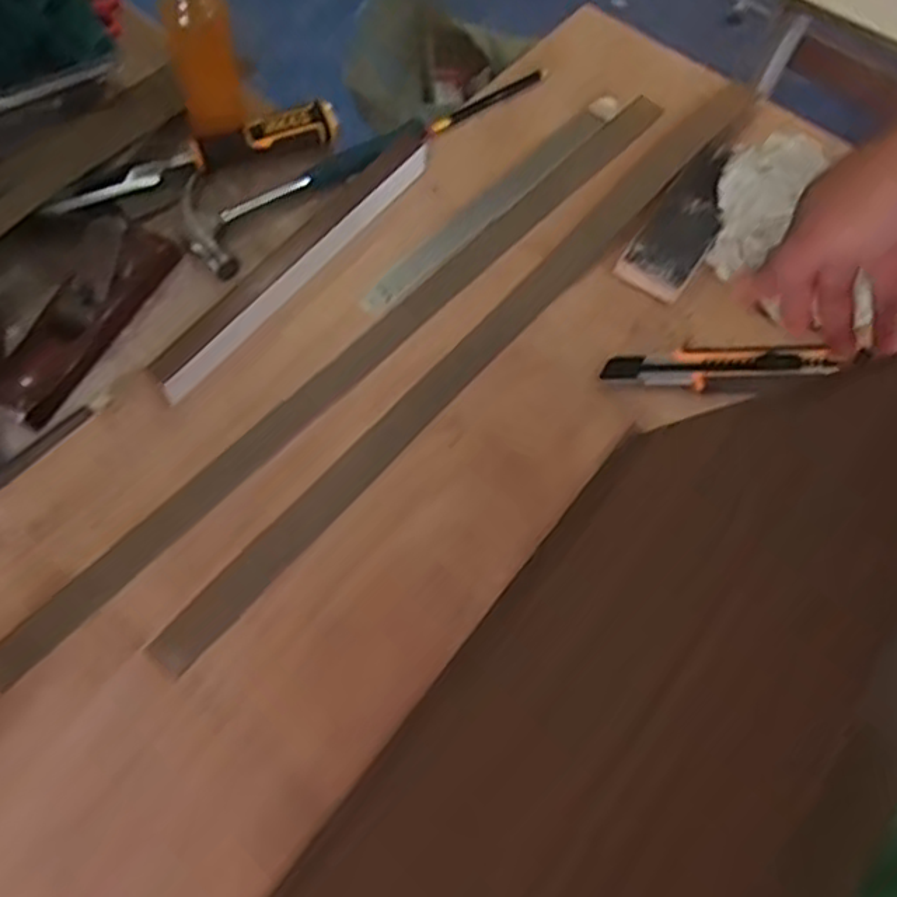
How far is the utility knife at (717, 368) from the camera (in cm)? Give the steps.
Edges: (604, 363), (868, 358)
Actual span across the line of sight ≈ 20.8 cm
Span in pixels = √((868 - 604)² + (363 - 358)²) = 264 px
Focal length ≈ 850 px
Depth = focal length × actual span / span in pixels = 850 × 20.8 / 264 = 67.0 cm
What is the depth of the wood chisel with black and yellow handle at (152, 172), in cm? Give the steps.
Edges: (40, 212), (336, 118)
Actual span across the line of sight ≈ 27.3 cm
Span in pixels = √((336 - 40)² + (212 - 118)²) = 311 px
Depth = focal length × actual span / span in pixels = 850 × 27.3 / 311 = 74.6 cm
